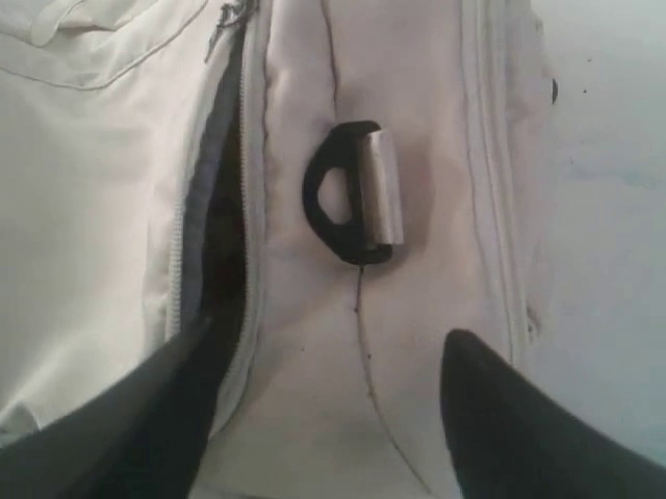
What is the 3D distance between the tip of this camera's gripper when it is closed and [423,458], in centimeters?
6.4

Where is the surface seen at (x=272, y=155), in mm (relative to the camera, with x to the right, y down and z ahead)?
(-22, -27, 187)

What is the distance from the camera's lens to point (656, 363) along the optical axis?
0.28 m

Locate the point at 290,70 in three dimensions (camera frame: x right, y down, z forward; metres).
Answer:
(-0.015, -0.059, 0.191)

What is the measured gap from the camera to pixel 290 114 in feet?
0.62

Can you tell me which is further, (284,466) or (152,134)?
(152,134)

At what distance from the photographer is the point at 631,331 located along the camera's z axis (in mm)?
288

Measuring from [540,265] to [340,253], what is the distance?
0.582 feet

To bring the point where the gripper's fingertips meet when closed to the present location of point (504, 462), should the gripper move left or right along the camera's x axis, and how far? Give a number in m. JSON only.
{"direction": "right", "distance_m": 0.029}

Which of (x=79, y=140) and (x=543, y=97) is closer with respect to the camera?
(x=543, y=97)

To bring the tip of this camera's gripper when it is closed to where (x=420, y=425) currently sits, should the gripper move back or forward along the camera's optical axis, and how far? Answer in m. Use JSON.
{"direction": "forward", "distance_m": 0.042}

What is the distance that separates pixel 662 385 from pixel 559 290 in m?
0.07

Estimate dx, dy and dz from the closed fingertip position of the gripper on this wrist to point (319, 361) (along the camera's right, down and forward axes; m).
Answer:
(-0.003, 0.012, 0.051)

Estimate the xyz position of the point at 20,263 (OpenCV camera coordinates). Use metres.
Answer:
(-0.163, 0.018, 0.271)

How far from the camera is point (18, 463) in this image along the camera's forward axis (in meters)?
0.06

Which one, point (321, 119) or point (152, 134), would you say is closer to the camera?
point (321, 119)

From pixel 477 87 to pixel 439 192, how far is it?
0.04m

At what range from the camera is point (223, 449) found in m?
0.17

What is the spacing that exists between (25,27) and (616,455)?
0.43 metres

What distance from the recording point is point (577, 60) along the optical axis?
345 mm

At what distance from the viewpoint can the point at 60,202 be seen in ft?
0.98

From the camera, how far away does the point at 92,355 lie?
24.7 centimetres

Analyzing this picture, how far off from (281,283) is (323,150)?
5.1cm

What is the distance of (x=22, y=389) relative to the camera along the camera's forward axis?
0.821 feet

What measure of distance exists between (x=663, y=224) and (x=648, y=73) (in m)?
0.10
